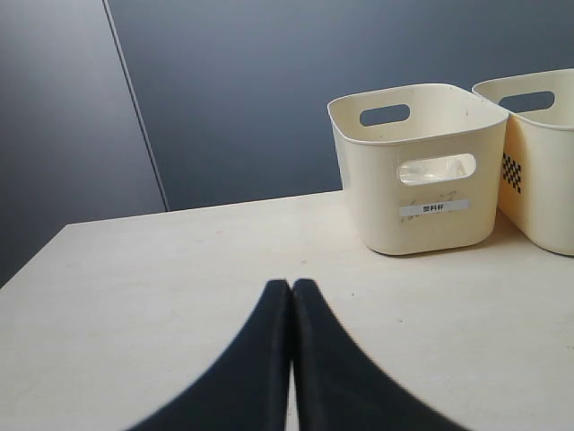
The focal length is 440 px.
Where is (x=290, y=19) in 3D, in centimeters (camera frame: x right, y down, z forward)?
(1.0, -36.7, 92.4)

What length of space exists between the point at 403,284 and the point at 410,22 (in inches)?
25.12

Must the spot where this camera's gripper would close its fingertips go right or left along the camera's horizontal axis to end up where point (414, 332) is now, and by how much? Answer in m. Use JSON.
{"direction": "right", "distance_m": 0.119}

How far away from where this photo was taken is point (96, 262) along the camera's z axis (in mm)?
628

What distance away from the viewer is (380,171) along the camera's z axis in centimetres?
48.0

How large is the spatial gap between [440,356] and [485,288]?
112 millimetres

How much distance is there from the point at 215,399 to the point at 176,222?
2.180 feet

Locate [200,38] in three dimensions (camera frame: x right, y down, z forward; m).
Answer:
(-0.181, -0.335, 0.945)

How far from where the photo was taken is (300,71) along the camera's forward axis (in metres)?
0.967

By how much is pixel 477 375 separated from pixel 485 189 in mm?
216

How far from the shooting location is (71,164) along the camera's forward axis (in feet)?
3.448

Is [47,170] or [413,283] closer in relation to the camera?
[413,283]

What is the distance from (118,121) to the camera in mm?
1024

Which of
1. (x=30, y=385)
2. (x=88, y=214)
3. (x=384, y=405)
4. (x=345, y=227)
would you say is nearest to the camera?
(x=384, y=405)

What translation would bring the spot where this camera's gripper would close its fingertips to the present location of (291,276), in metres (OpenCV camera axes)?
(0.005, 0.064, 0.405)

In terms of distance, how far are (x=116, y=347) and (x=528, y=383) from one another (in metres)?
0.378

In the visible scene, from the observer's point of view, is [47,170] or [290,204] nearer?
[290,204]

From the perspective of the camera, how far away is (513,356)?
1.224ft

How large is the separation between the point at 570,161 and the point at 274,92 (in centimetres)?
65.5

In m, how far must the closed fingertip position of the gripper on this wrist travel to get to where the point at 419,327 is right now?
0.337

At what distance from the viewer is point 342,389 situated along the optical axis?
0.068 m

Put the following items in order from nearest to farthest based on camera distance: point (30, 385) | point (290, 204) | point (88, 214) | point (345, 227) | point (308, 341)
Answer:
1. point (308, 341)
2. point (30, 385)
3. point (345, 227)
4. point (290, 204)
5. point (88, 214)

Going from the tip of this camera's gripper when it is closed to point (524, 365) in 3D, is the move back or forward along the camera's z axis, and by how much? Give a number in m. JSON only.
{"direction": "forward", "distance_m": 0.243}

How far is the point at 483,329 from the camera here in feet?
1.329

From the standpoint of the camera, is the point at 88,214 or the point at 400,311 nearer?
the point at 400,311

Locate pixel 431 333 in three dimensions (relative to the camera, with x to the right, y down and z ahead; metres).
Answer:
(0.135, 0.127, 0.410)

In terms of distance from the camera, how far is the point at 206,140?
103.6 cm
